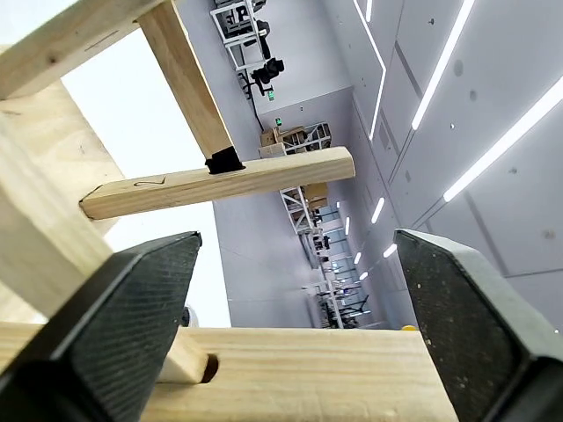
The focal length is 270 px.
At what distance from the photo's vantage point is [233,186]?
0.472 ft

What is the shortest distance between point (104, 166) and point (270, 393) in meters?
0.179

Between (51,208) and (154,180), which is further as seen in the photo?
(154,180)

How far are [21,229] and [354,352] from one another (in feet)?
0.359

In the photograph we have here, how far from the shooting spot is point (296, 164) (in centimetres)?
13.8

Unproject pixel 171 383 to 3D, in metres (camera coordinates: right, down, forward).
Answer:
(-0.043, 0.057, 0.095)

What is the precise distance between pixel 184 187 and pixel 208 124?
0.037 metres

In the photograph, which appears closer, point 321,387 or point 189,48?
point 321,387

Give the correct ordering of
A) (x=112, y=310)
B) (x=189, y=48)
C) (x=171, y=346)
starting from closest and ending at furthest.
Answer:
(x=112, y=310) < (x=171, y=346) < (x=189, y=48)

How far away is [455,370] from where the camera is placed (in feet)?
0.216

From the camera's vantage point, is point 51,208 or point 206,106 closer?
point 51,208

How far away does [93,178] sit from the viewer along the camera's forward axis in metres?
0.171

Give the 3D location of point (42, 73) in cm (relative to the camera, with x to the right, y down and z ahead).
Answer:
(-11.9, -7.1, 12.4)

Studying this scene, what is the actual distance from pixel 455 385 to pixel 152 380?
0.253ft

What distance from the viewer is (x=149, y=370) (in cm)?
6.8

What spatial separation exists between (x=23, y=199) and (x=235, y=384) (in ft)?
0.274

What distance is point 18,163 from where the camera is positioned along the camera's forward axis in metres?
0.062

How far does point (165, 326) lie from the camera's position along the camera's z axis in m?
0.077

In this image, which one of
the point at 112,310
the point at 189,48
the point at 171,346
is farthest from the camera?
the point at 189,48

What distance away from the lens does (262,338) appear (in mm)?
110

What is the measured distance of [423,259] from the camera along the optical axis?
0.082 m

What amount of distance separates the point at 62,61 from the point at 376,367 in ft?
0.626

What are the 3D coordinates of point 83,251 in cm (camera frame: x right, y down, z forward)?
(-5.1, 0.7, 6.5)
